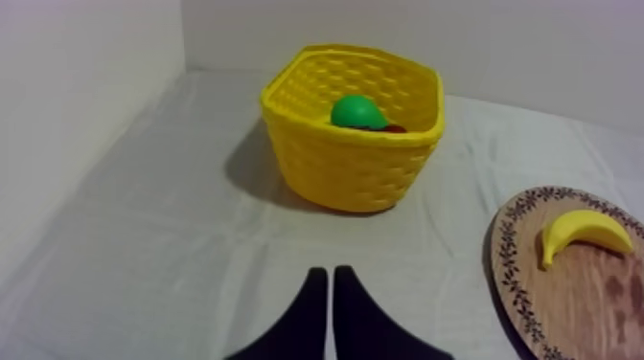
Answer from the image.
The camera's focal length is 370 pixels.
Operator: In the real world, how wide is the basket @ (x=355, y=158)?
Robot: Approximately 17.3 centimetres
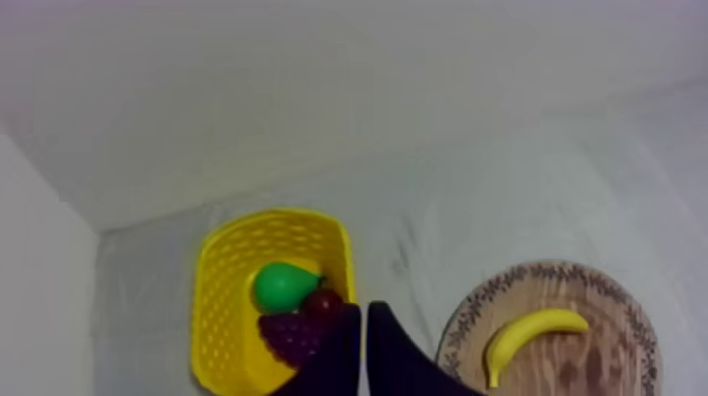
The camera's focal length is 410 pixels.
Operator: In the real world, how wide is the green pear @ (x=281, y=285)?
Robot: Approximately 8.2 centimetres
